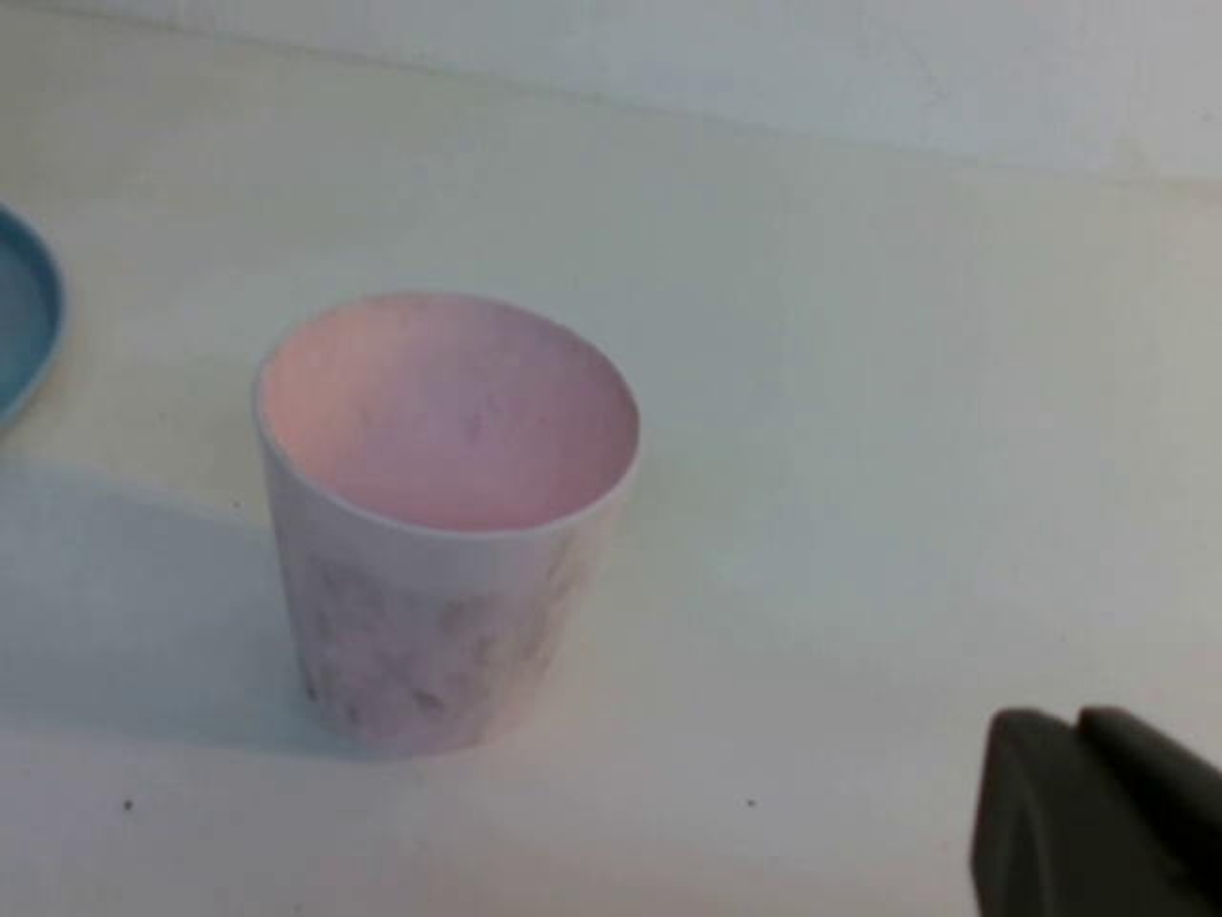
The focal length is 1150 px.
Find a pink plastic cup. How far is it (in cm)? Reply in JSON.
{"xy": [422, 543], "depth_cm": 20.9}
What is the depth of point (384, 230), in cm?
41.2
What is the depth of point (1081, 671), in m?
0.33
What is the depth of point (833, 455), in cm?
37.1
